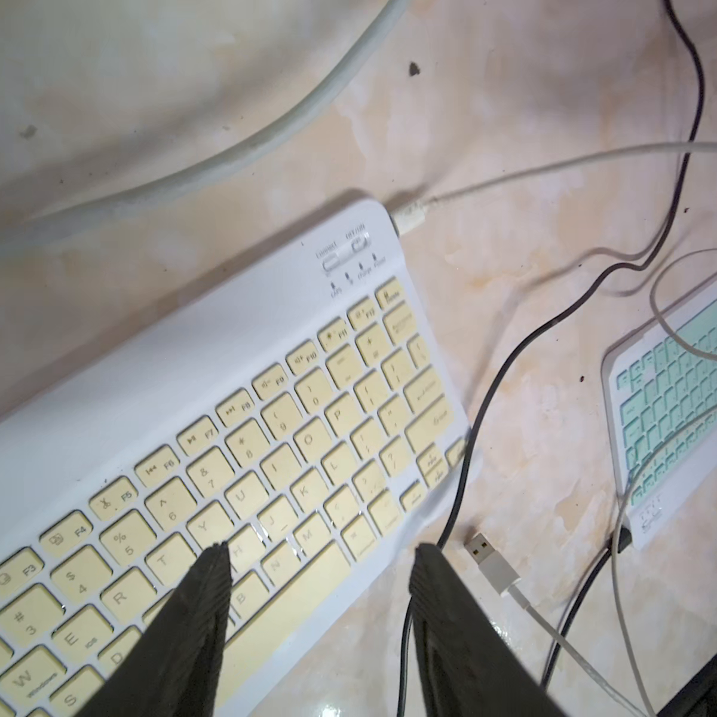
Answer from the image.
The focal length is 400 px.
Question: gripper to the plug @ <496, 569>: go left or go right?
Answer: Right

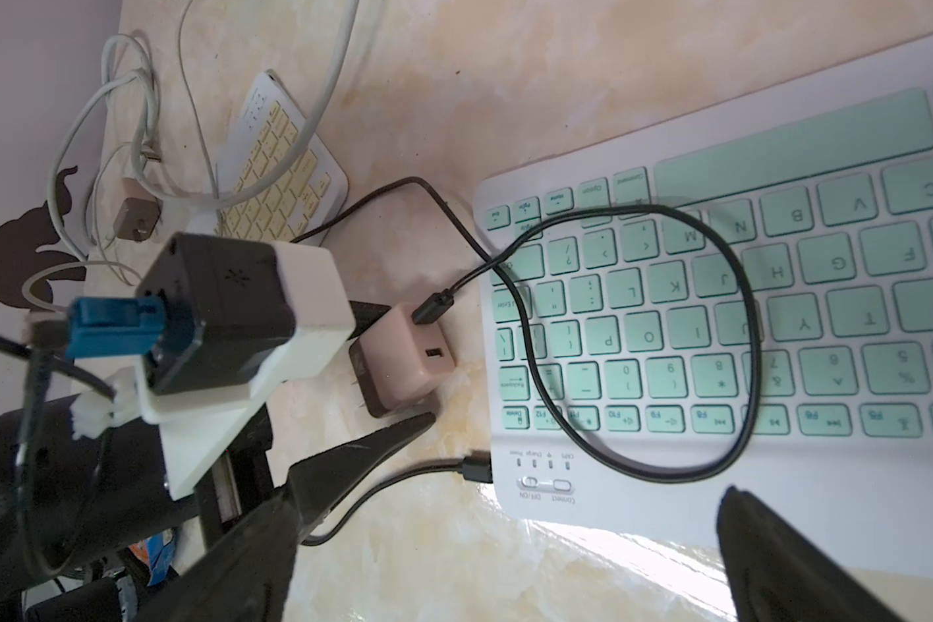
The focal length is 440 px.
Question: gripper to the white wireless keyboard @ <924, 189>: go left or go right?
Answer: Right

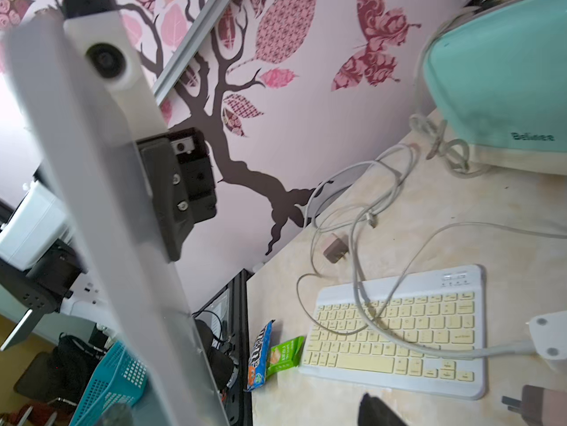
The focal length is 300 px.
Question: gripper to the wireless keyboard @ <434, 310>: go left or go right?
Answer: Right

